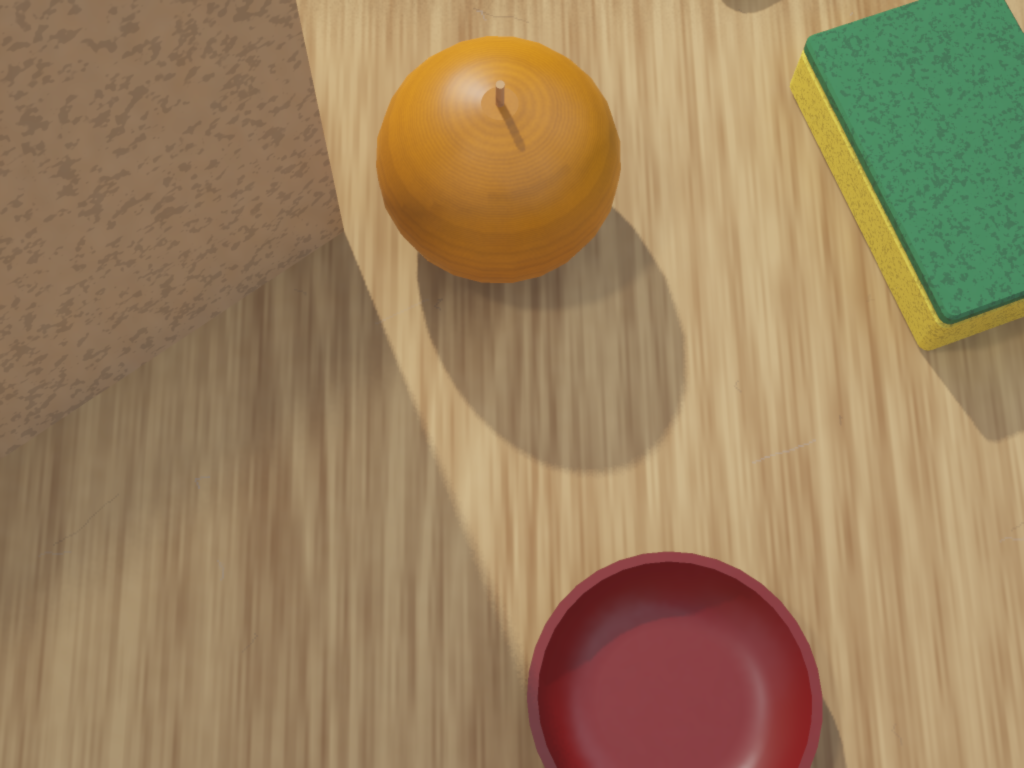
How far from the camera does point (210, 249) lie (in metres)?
0.422

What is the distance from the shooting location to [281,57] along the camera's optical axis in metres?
0.365

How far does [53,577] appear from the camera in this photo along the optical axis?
43.2cm

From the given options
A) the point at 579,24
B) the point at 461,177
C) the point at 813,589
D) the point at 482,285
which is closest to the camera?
the point at 461,177

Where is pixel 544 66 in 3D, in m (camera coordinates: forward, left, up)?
(0.419, -0.009, 0.091)

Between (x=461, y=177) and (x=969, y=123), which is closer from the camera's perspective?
(x=461, y=177)

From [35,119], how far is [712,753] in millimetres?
249

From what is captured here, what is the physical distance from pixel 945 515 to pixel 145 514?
243mm

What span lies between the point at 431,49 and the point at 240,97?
0.139 meters

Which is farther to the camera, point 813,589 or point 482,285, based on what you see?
point 482,285

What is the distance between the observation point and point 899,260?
451 mm

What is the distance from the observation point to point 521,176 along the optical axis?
408mm

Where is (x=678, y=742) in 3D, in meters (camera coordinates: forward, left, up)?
(0.415, -0.048, -0.102)

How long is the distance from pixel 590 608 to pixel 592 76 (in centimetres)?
18.3

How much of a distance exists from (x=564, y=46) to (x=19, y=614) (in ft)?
0.833

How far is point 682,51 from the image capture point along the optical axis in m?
0.495

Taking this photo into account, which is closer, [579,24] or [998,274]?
[998,274]

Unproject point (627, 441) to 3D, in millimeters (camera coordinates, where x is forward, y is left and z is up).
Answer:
(449, -36, -18)

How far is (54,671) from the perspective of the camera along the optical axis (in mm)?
423

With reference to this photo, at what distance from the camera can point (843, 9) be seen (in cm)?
50.2

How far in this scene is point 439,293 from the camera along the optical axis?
0.464 m

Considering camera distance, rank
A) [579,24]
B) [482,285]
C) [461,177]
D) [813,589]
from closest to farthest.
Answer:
[461,177] < [813,589] < [482,285] < [579,24]

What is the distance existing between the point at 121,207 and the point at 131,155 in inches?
0.81
